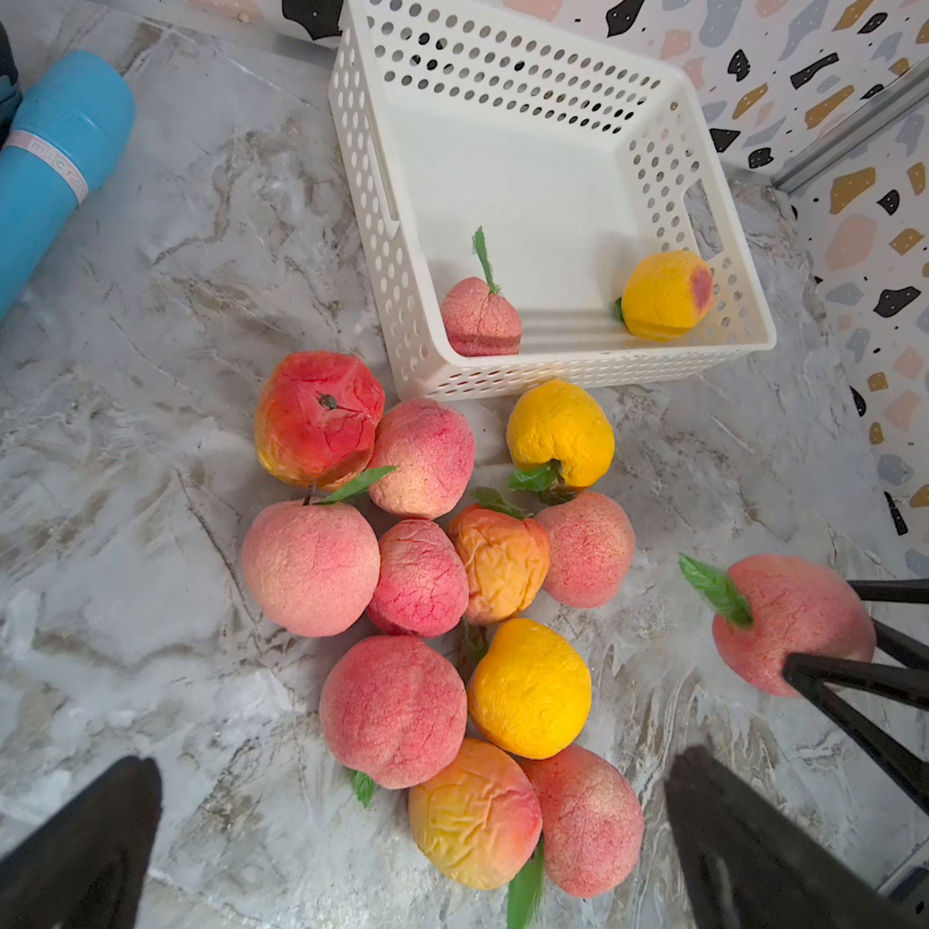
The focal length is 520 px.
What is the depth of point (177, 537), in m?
0.281
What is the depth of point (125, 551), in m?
0.269
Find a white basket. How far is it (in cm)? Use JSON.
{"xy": [507, 127], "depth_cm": 46.0}
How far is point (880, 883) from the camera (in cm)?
47.1
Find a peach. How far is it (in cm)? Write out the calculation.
Position in the image: (476, 810)
Endpoints: (432, 862), (524, 775)
Size in the image = √((524 - 432)² + (862 - 775)²) = 127 px
Physical size ≈ 6.1 cm
Distance from the camera = focal length · physical size / size in the image = 520 · 6.1 / 127 = 25.0 cm
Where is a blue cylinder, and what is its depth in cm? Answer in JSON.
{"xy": [73, 121], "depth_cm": 26.2}
